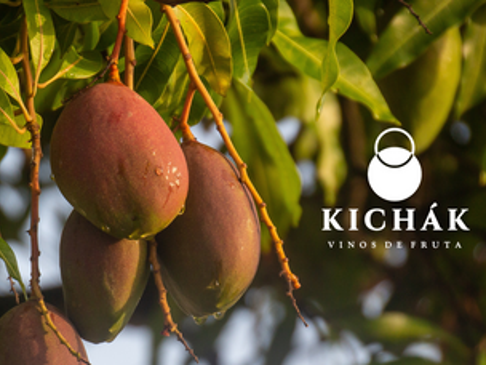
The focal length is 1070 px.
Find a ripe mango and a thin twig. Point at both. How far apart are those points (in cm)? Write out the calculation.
Ripe mango: pixel (210, 237), depth ≈ 75.4 cm
Thin twig: pixel (231, 149), depth ≈ 77.0 cm
Gap in the image plane ≈ 6.5 cm
Depth gap = 77.0 − 75.4 = 1.6 cm
Distance = √(gap in the image plane² + depth gap²) = √(6.5² + 1.6²) = 6.7 cm
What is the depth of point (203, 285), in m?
0.760
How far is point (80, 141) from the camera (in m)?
0.709
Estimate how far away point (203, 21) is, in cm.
83.1
